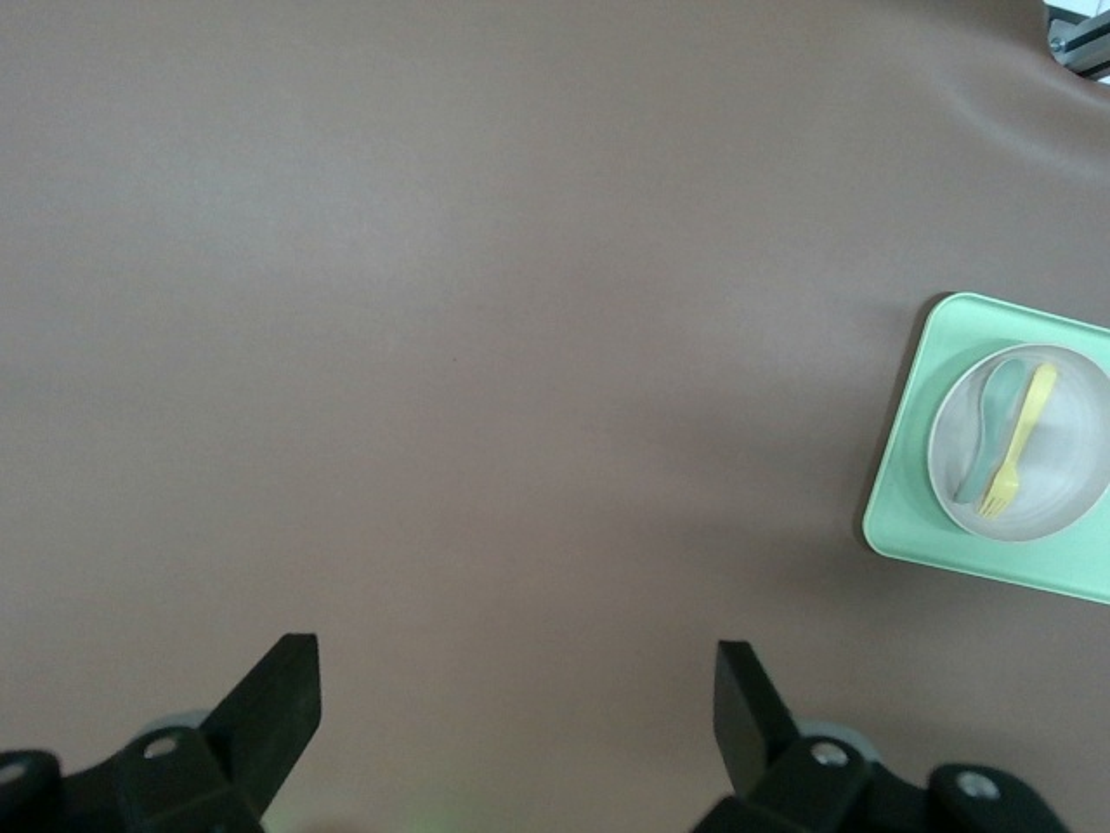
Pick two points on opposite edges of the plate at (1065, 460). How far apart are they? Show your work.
Real size: about 19.4 cm
Opposite edges: (1018, 346), (1018, 540)
Size in pixels = 540 - 346 = 194 px
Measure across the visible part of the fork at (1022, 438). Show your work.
Real size: about 15.8 cm
Opposite edges: (990, 518), (1053, 365)
Size in pixels = sqrt((1053 - 990)^2 + (518 - 365)^2) = 165 px
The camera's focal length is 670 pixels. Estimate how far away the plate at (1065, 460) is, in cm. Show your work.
Distance from the camera = focal length * real size / size in pixels = 670 * 19.4 / 194 = 67.0 cm
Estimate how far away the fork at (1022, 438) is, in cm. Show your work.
Distance from the camera = focal length * real size / size in pixels = 670 * 15.8 / 165 = 64.2 cm
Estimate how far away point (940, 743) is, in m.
0.723
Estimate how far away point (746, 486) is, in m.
0.658
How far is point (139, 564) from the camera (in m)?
0.630
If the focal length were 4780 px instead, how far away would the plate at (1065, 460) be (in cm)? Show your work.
Distance from the camera = focal length * real size / size in pixels = 4780 * 19.4 / 194 = 478.0 cm
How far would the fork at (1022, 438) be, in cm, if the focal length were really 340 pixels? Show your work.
Distance from the camera = focal length * real size / size in pixels = 340 * 15.8 / 165 = 32.6 cm
